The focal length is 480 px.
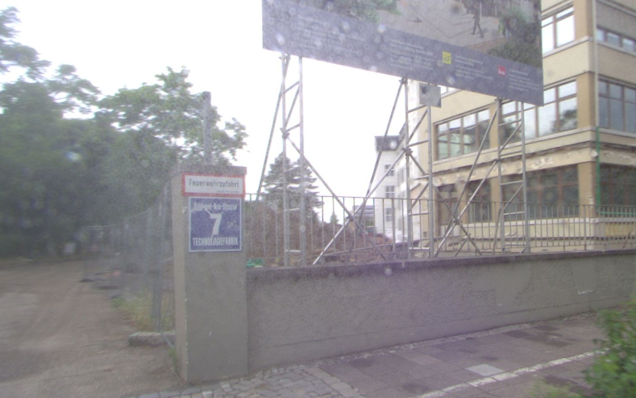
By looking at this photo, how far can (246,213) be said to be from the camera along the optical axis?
4752 mm

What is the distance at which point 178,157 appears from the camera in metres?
29.9

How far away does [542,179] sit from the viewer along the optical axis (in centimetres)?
2902

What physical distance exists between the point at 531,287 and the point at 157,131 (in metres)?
27.3

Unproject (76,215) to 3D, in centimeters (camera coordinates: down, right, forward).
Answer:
(135, -1893, 4047)

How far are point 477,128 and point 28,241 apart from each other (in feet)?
103

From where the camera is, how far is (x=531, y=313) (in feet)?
21.8

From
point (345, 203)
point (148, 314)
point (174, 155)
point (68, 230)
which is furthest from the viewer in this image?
point (68, 230)

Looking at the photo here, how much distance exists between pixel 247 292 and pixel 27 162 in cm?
3148

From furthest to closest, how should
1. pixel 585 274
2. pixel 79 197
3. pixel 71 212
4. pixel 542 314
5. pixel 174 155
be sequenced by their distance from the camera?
pixel 71 212 → pixel 79 197 → pixel 174 155 → pixel 585 274 → pixel 542 314

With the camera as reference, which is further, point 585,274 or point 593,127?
point 593,127

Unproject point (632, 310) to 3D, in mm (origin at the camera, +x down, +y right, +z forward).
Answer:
(1783, 5270, 7484)

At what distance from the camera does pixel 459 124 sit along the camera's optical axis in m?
32.2

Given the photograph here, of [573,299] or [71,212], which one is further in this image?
[71,212]

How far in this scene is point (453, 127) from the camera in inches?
1312

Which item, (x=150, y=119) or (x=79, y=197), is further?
(x=79, y=197)

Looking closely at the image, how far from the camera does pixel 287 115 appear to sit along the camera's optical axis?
253 inches

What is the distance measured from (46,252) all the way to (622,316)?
4215cm

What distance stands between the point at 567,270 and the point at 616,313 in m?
1.21

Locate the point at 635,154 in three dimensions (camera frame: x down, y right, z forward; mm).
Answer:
(-2288, 16624, 23732)

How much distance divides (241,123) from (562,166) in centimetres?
1929

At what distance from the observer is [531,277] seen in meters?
6.70

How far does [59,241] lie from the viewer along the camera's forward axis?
4420 cm
